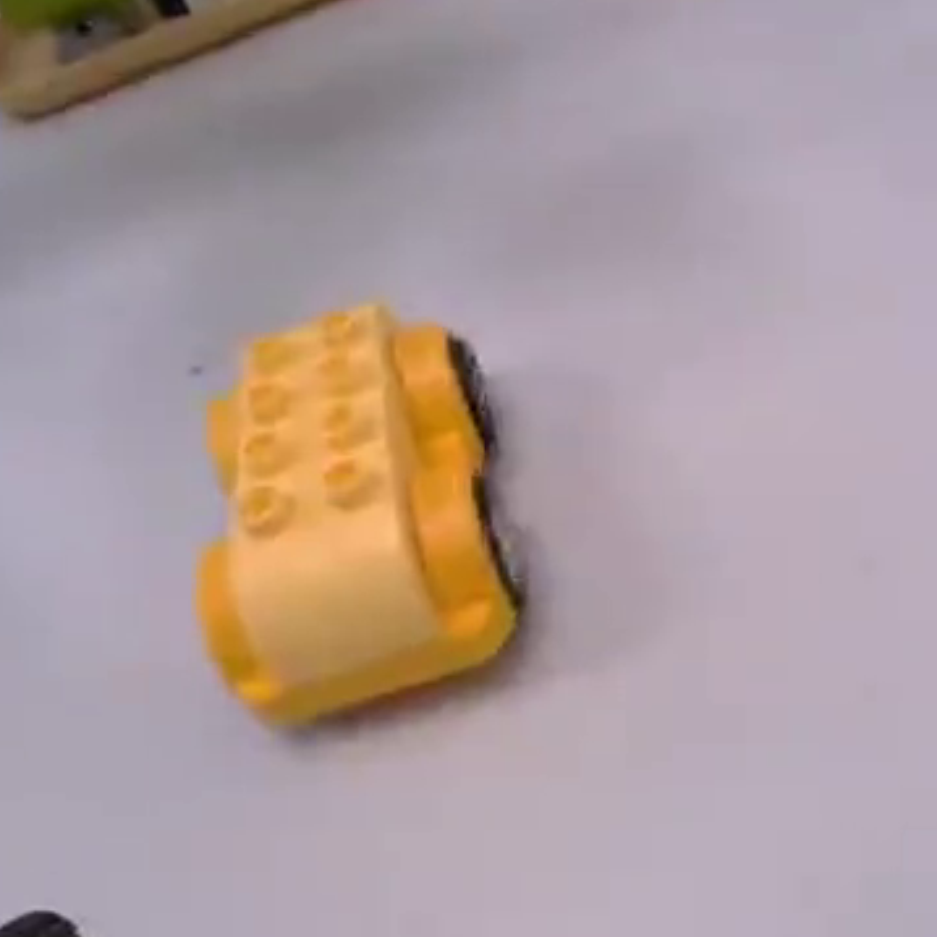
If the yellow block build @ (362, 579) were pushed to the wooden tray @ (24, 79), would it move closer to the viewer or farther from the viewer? farther
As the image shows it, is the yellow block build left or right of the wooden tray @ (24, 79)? right
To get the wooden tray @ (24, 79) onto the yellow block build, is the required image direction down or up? down
